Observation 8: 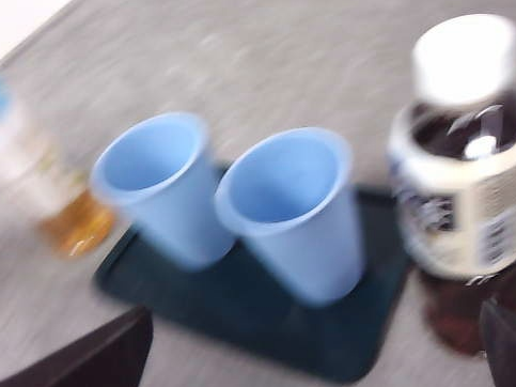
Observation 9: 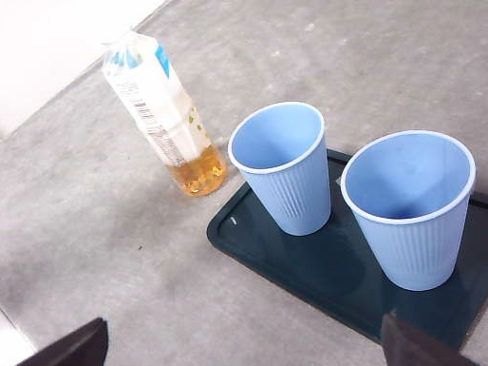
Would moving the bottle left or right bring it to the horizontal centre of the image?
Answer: Right.
